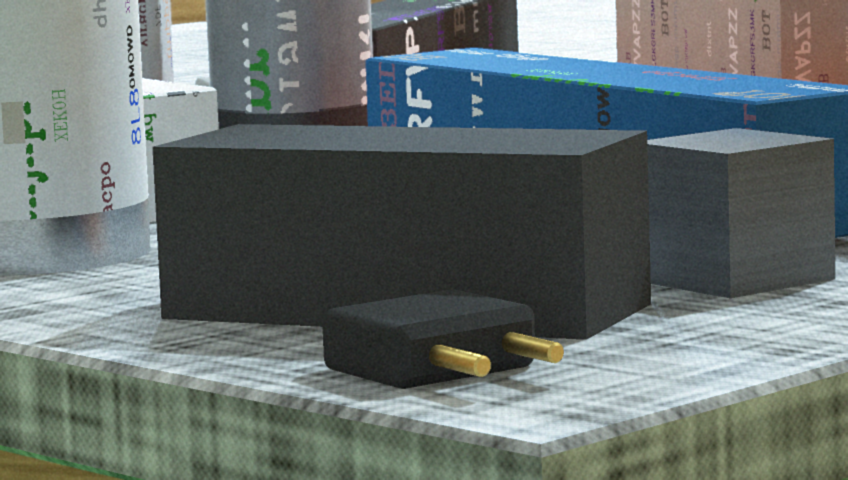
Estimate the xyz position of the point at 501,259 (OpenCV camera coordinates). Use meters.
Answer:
(0.018, 0.004, 0.626)

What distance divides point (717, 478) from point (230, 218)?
5.98 inches

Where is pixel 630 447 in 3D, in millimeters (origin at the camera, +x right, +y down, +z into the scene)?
(41, 41, 538)

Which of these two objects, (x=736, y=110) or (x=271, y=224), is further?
(x=736, y=110)

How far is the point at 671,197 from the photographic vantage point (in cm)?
67.7

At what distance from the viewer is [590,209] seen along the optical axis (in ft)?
2.03

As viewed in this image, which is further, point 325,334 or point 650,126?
point 650,126

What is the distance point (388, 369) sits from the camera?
57.5 cm

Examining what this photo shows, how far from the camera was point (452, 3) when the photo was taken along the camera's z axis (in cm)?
113.7

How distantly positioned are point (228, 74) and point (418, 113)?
0.390 feet

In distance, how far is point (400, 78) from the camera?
2.800ft

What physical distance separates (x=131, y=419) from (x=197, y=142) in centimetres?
8.3

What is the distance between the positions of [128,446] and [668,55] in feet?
1.55

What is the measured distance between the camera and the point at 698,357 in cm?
59.7

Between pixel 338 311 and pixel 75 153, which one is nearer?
pixel 338 311

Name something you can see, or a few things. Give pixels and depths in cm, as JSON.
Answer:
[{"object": "block", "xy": [403, 221], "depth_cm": 63.4}]

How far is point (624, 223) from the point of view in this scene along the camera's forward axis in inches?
25.24

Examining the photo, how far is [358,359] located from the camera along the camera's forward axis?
0.58 metres
